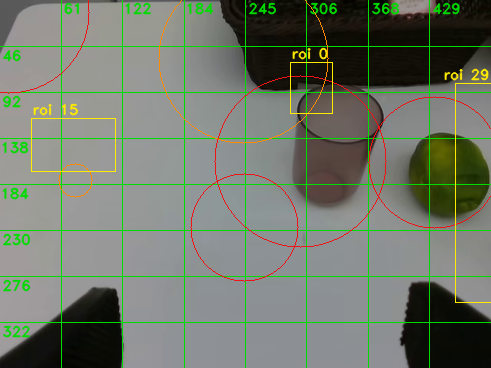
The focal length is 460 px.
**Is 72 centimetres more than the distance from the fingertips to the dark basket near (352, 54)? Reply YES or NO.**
YES

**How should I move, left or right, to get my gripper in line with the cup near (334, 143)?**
right

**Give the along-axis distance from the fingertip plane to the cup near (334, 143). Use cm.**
~23.7 centimetres

